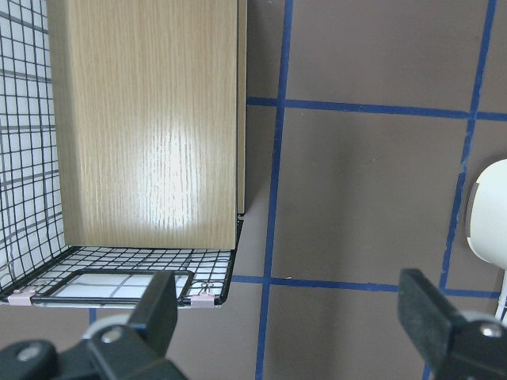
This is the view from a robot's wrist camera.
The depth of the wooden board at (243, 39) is 39.7 cm.
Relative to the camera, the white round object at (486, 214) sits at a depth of 45.0 cm.
